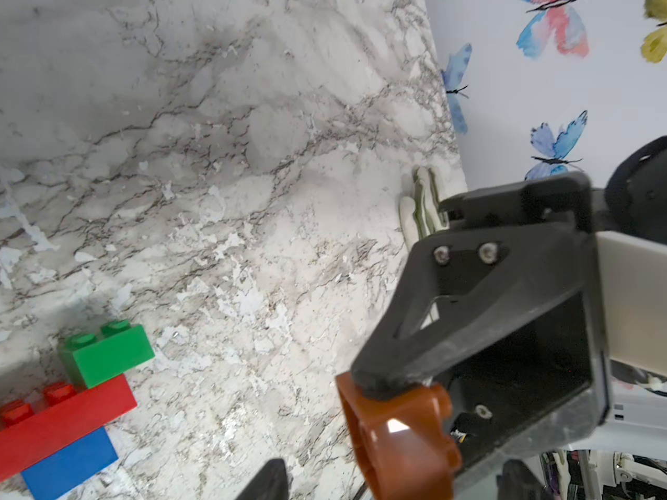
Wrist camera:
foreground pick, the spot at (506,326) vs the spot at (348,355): The spot at (506,326).
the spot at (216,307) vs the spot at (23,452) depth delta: 10.0 centimetres.
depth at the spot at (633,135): 50.5 centimetres.
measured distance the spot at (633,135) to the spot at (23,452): 74.7 centimetres.
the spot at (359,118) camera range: 42.8 centimetres.
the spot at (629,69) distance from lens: 48.7 centimetres.
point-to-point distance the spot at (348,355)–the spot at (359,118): 25.7 centimetres.
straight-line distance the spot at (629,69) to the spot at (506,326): 63.2 centimetres.
